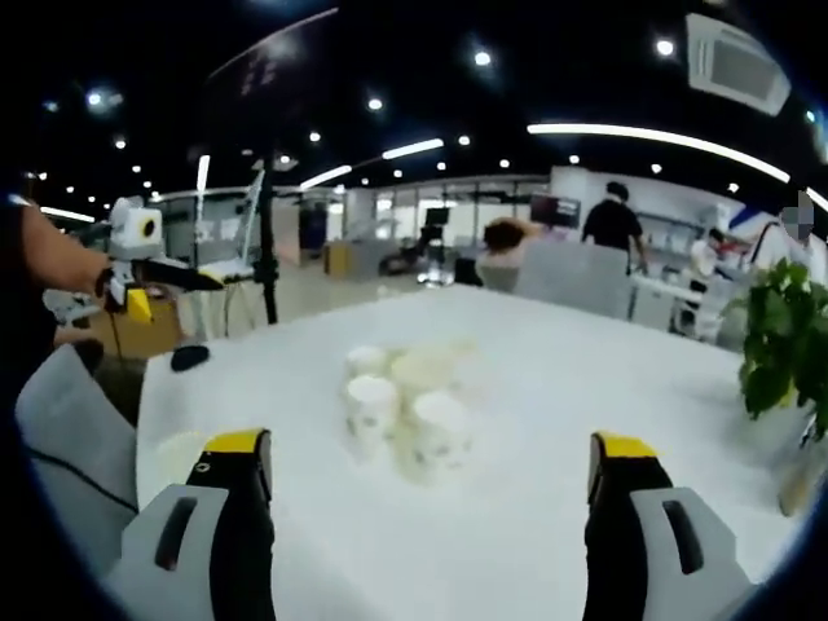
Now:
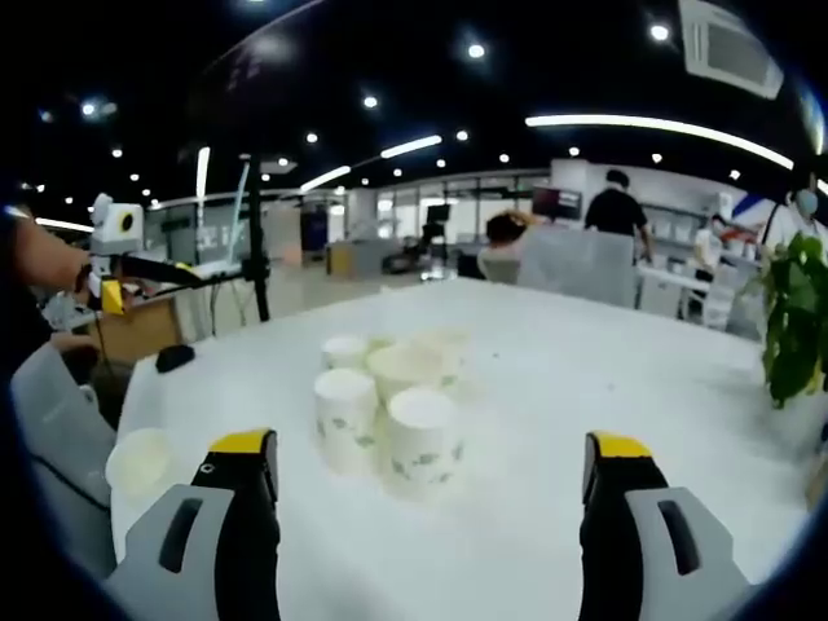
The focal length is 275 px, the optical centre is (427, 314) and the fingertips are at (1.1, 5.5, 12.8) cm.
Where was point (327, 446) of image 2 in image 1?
[358, 442]
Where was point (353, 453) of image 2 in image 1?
[380, 448]
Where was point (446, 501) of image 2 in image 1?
[458, 497]
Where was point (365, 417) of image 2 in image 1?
[390, 417]
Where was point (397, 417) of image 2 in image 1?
[423, 418]
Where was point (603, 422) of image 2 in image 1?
[601, 425]
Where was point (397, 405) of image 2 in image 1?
[421, 408]
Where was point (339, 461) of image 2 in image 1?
[365, 455]
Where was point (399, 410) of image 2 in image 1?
[423, 412]
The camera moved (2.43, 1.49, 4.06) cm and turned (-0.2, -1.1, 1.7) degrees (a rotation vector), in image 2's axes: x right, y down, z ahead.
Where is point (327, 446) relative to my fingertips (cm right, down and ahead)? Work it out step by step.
In image 1: (358, 442)
Lens distortion: too large to triangulate
Depth by eye: about 21.0 cm
Right of the camera: about -8.7 cm
Down from the camera: about 11.6 cm
Offset = (right, down, depth) - fingertips = (-8.7, 11.6, 21.0) - (1.1, 5.5, 12.8) = (-9.8, 6.1, 8.2) cm
Between the fingers? no
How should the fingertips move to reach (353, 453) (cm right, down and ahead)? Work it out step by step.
In image 1: (380, 448)
Lens distortion: too large to triangulate
Depth by eye: about 20.7 cm
Right of the camera: about -6.3 cm
Down from the camera: about 11.8 cm
Offset = (right, down, depth) - fingertips = (-6.3, 11.8, 20.7) - (1.1, 5.5, 12.8) = (-7.4, 6.3, 7.9) cm
Between the fingers? no
